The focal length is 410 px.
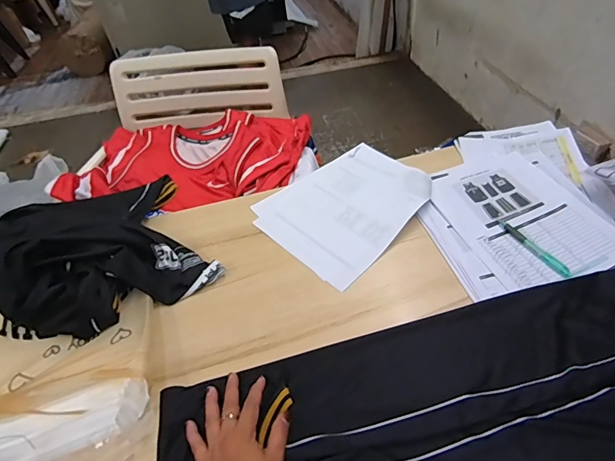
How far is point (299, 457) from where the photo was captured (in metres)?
0.459

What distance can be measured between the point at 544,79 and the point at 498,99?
14.33 inches

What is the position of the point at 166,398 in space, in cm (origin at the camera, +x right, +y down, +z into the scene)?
(-17.4, 20.8, 52.1)

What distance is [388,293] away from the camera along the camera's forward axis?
596 mm

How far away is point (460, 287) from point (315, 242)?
239mm

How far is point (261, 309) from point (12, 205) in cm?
140.0

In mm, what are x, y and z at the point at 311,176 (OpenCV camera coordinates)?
(9, -106, 799)

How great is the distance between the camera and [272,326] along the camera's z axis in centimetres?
58.9

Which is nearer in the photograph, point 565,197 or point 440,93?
point 565,197

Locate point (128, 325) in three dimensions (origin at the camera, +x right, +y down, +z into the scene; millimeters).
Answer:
(-244, 131, 582)

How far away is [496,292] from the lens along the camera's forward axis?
0.569 metres

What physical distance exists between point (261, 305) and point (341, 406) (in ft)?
0.624

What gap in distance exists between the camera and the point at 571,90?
1.457 metres

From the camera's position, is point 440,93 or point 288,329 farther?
point 440,93

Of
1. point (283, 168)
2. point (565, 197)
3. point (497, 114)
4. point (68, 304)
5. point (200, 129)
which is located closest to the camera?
point (68, 304)

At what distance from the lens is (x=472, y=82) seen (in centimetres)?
215.8

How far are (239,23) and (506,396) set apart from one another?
1.959 metres

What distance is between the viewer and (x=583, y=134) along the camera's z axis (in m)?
1.452

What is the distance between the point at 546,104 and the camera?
63.82 inches

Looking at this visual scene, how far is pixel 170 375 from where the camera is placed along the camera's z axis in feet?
1.791

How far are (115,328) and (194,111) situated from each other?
2.219ft

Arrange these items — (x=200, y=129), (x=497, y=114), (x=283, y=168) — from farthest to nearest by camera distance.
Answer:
(x=497, y=114)
(x=200, y=129)
(x=283, y=168)

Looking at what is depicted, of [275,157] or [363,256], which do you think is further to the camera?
[275,157]
